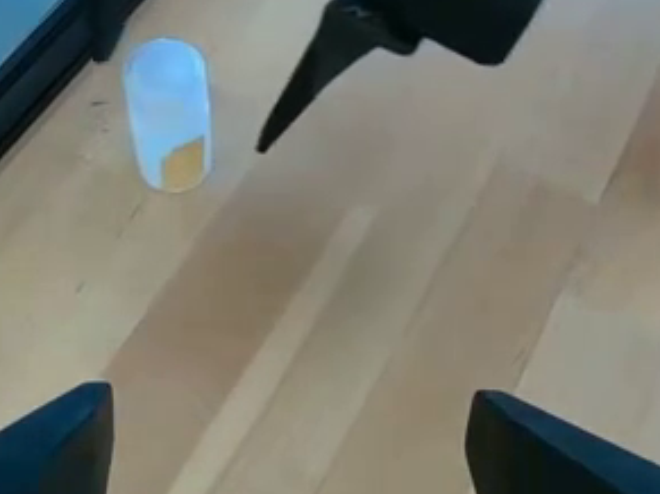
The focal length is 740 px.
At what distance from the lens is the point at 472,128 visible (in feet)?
1.176

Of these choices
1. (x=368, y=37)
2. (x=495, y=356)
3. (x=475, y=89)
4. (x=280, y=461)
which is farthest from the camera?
(x=475, y=89)

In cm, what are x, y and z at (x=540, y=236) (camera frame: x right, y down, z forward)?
(8.9, -0.4, 33.3)

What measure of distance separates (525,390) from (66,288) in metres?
0.189

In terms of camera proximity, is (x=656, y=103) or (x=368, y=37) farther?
(x=656, y=103)

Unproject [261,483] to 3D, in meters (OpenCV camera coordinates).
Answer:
(-0.025, 0.088, 0.266)

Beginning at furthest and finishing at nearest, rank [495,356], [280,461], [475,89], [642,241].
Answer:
[475,89] → [642,241] → [495,356] → [280,461]

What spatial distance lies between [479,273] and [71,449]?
0.259m

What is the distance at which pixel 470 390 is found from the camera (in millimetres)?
294

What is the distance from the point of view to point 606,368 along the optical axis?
0.306m

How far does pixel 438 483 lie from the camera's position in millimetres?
274

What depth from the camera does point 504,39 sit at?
0.715 feet

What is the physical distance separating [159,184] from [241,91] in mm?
67

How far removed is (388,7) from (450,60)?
0.154 meters

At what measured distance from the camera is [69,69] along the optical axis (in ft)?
1.126

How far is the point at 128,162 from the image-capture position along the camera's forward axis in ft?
1.074

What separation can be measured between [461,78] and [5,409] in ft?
0.848

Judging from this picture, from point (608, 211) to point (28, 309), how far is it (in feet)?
0.834

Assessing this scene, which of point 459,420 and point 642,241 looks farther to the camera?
point 642,241

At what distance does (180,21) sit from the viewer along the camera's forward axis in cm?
37.2

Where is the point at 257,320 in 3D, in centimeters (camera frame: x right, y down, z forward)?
(-3.0, 3.0, 29.7)

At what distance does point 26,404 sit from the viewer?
26.8 centimetres

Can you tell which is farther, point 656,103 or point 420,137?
point 656,103
